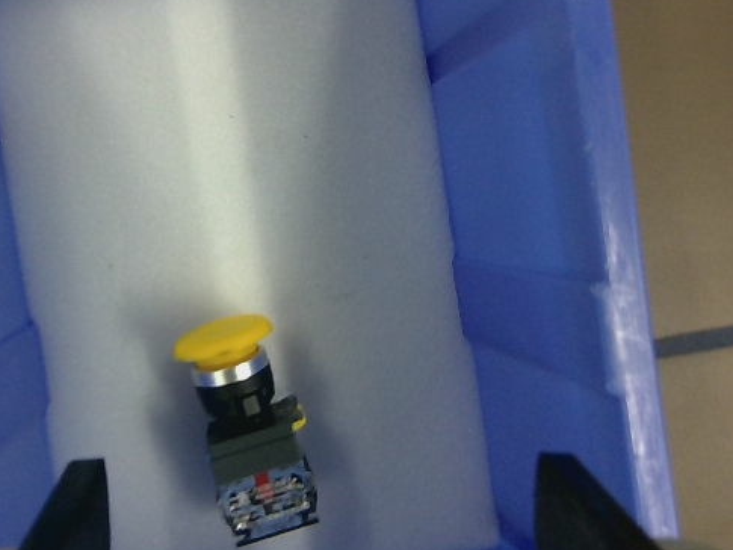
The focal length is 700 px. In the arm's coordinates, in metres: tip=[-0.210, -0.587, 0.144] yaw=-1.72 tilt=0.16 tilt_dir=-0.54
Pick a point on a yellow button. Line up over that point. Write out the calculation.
Yellow button: pixel (224, 342)
Where the gripper would land: (277, 380)
Error right in the image ≈ -0.021 m
Error up in the image ≈ 0.020 m
Image right, in the arm's axes = (cos(yaw), sin(yaw)) = (cos(-1.72), sin(-1.72)) = (-0.149, -0.989)
Image up, in the arm's axes = (-sin(yaw), cos(yaw)) = (0.989, -0.149)
Move = error right * image right + error up * image up = -0.021 * (-0.149, -0.989) + 0.020 * (0.989, -0.149) = (0.023, 0.018) m
Goal = tip + move = (-0.210, -0.587) + (0.023, 0.018) = (-0.187, -0.569) m
Distance to move = sqrt(0.023^2 + 0.018^2) = 0.029 m
Lined up to begin with (within 0.02 m)? 0.029 >= 0.02, so no
